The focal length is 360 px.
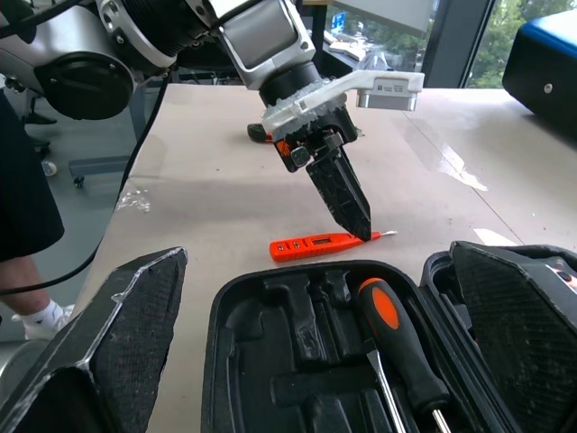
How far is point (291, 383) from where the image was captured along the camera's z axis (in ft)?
0.65

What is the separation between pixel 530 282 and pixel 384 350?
0.512 ft

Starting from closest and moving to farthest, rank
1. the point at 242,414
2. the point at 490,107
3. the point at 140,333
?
the point at 140,333, the point at 242,414, the point at 490,107

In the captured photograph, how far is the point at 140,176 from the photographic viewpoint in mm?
385

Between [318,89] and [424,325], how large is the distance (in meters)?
0.17

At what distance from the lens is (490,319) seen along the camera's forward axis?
0.264 ft

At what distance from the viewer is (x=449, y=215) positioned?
357 mm

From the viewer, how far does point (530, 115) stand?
58.4cm

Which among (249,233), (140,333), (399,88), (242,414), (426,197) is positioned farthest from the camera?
(426,197)

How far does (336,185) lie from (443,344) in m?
0.13

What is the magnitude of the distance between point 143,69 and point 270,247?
16.9 cm

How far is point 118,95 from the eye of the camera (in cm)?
27.1

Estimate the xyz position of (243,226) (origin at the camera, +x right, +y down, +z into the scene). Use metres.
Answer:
(-0.035, 0.009, 0.316)

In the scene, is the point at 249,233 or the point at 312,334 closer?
the point at 312,334

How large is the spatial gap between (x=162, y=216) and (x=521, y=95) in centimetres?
58.1

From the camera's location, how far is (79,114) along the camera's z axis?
276 millimetres

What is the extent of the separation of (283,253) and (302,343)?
0.08 m

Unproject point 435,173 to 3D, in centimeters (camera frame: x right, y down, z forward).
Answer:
(17.8, -5.0, 41.7)

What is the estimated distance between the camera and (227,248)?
0.972 feet

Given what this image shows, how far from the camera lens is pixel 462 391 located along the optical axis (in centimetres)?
19.1

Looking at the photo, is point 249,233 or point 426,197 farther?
point 426,197

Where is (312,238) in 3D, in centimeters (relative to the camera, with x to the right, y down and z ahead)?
(2.3, 1.8, 29.1)
